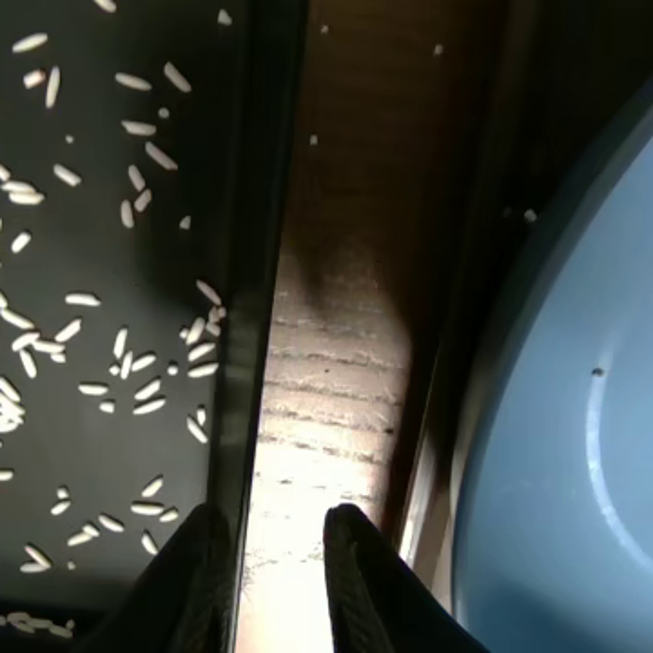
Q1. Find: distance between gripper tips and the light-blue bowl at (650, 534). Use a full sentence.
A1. The light-blue bowl at (650, 534) sits 99 millimeters from the gripper's fingertips.

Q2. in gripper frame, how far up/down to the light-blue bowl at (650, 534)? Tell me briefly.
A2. Move the gripper 31 millimeters down.

